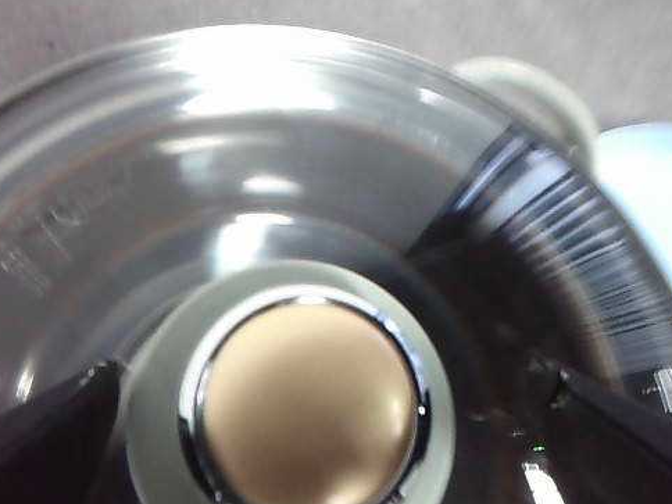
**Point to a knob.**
[306, 401]

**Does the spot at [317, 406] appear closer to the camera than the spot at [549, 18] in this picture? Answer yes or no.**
yes

